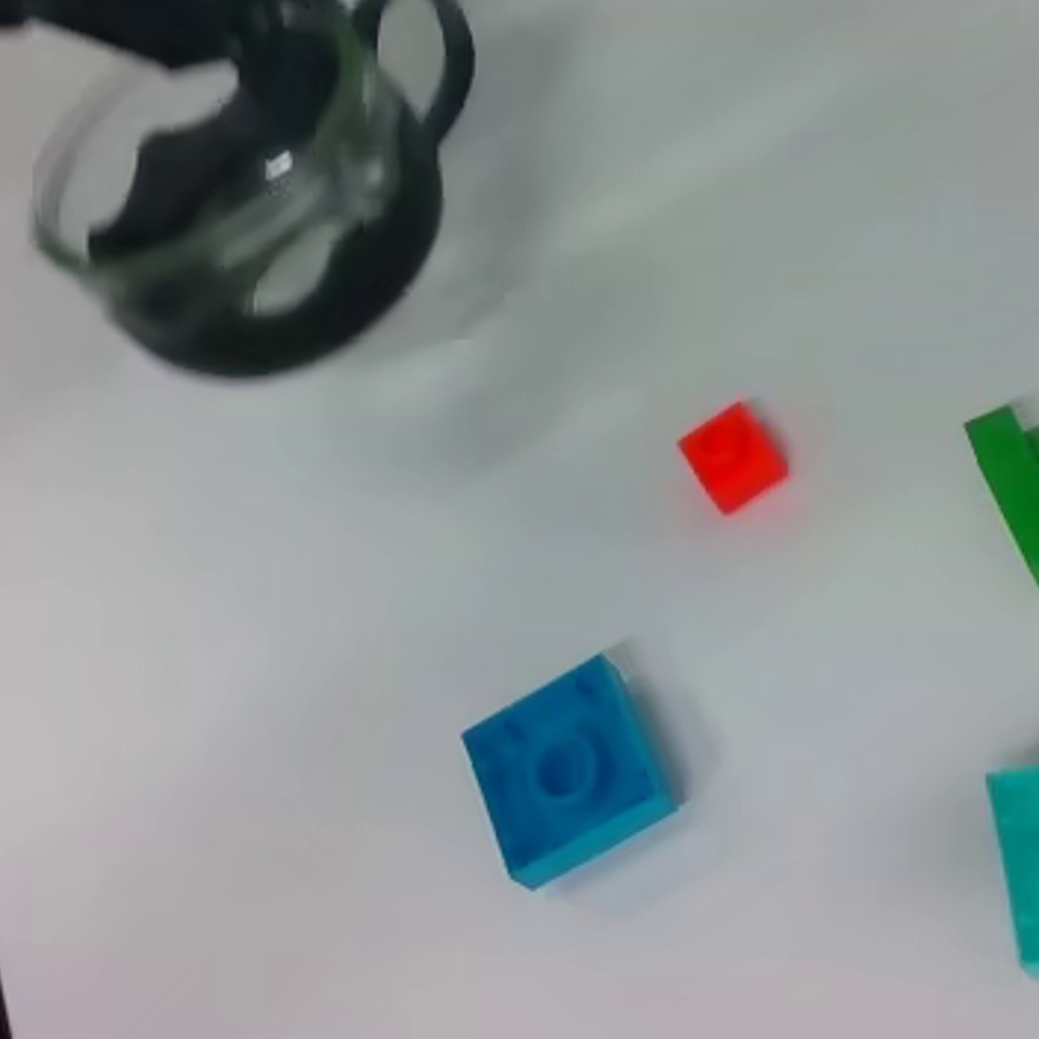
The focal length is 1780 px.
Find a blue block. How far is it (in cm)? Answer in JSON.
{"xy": [571, 774], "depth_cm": 32.8}
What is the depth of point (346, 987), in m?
0.34
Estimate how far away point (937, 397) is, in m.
0.35
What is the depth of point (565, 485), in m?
0.37
